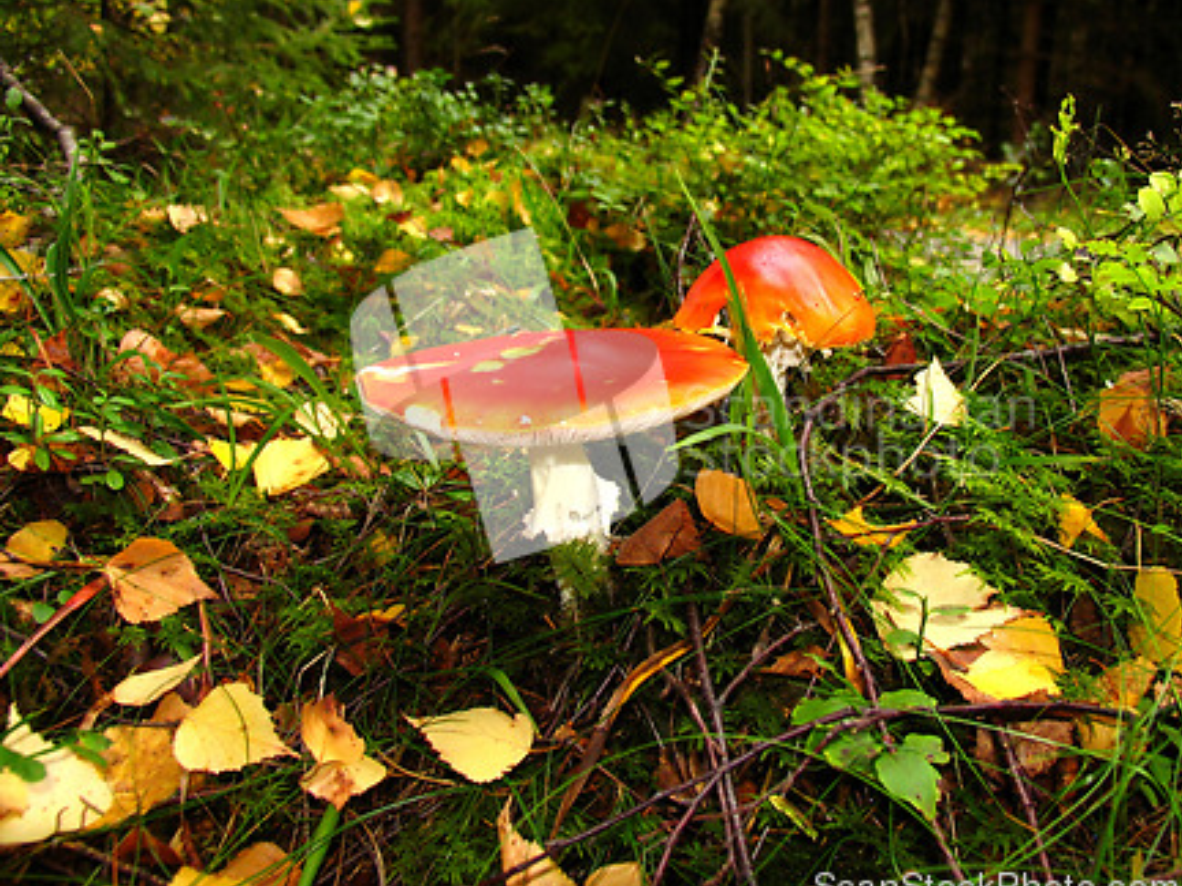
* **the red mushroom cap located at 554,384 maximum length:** 124 millimeters
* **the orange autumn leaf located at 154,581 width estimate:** 30 millimeters
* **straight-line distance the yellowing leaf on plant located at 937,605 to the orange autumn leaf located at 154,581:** 281 millimeters
